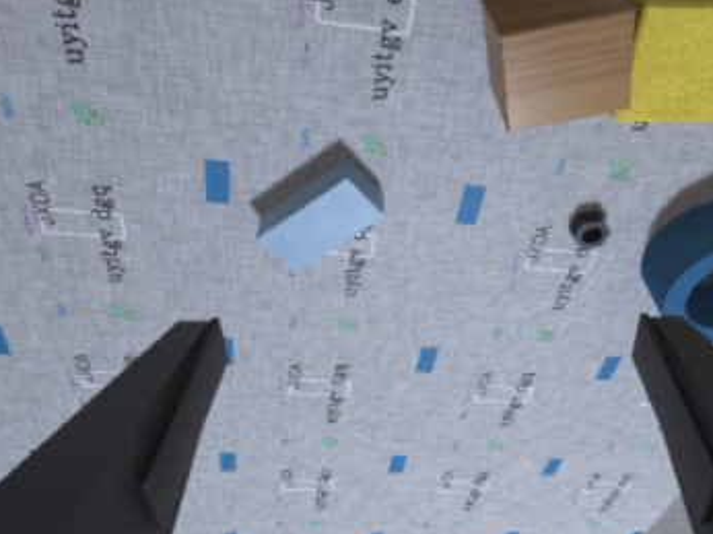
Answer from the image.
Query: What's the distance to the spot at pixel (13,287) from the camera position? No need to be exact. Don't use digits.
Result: Fifty centimetres
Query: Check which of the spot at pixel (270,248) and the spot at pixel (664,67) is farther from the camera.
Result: The spot at pixel (270,248)
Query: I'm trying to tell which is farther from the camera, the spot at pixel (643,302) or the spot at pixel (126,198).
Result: The spot at pixel (643,302)
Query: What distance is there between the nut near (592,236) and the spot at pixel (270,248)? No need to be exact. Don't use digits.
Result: Twenty-four centimetres
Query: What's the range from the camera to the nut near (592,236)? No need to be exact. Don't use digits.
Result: Forty-five centimetres
